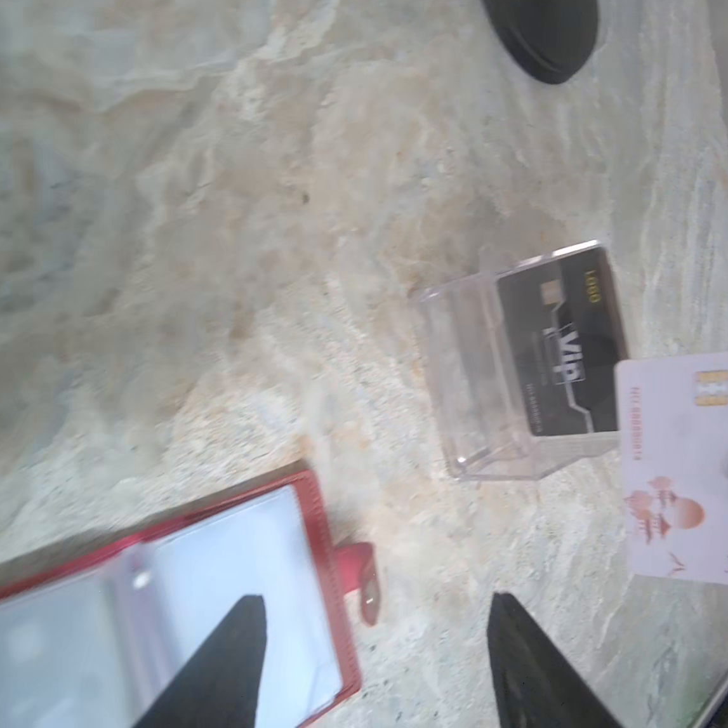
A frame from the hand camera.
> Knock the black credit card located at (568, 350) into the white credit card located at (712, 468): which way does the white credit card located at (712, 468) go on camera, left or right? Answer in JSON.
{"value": "right"}
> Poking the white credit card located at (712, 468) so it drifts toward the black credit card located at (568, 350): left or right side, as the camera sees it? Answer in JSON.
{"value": "right"}
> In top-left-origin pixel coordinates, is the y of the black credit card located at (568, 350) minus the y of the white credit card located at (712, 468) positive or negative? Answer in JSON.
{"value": "negative"}
